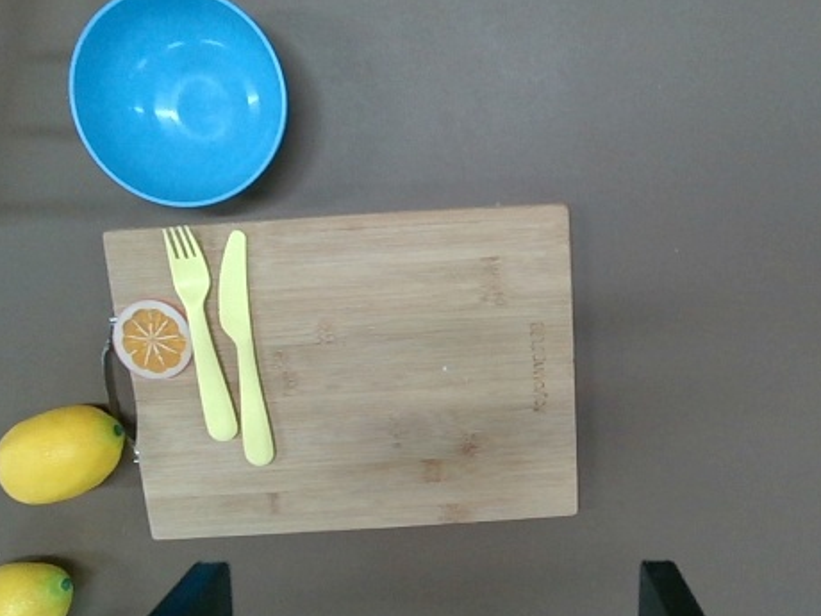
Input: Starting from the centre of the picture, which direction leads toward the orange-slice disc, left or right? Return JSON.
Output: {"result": "left"}
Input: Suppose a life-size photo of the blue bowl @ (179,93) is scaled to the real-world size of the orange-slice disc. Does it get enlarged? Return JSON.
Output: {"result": "no"}
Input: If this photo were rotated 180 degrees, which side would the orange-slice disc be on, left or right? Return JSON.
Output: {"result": "right"}
